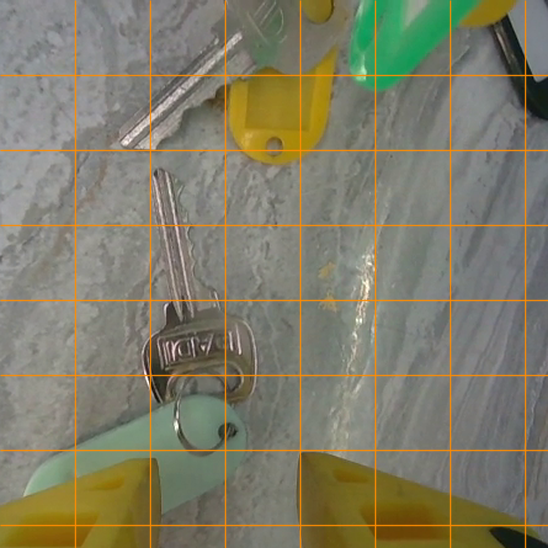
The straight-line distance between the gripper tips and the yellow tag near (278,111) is 3.0 inches.
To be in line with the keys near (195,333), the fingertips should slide 0.3 inches left.
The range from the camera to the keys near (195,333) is 4.2 inches.
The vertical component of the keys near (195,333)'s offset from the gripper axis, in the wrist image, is 0.8 inches up.
